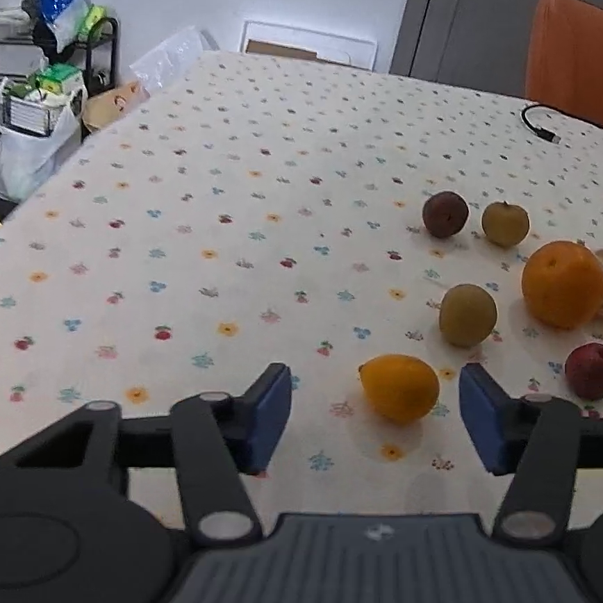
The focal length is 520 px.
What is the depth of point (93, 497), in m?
0.059
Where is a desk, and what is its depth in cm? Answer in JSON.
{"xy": [217, 205], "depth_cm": 26.9}
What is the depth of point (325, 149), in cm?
36.0
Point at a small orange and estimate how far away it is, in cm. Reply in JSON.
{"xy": [399, 387], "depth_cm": 17.2}
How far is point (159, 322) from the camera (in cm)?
19.1
